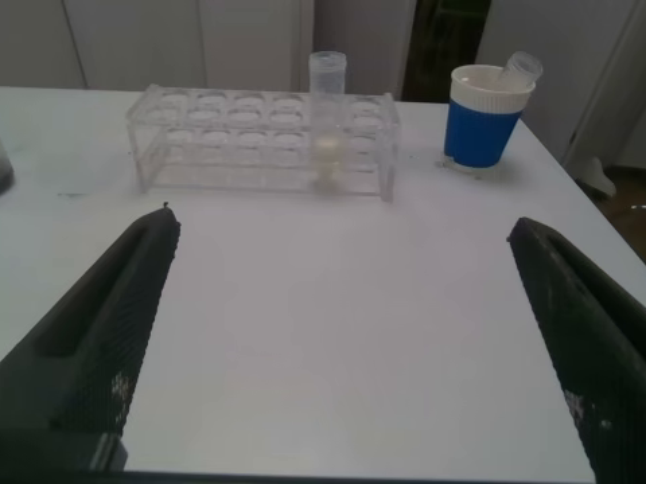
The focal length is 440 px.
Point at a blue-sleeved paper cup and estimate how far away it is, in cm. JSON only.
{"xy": [486, 108], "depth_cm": 40.6}
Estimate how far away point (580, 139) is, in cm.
153.0
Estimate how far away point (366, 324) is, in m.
0.30
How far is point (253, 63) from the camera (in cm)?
116.6
